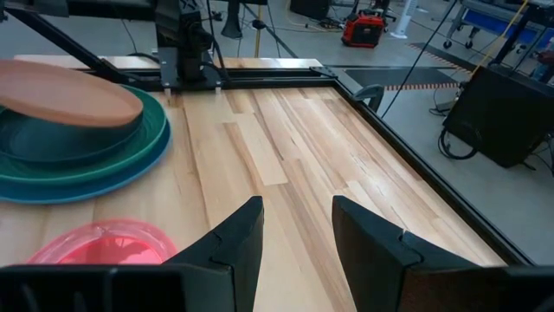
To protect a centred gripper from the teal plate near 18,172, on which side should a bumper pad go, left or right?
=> Left
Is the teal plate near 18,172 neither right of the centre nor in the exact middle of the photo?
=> Yes
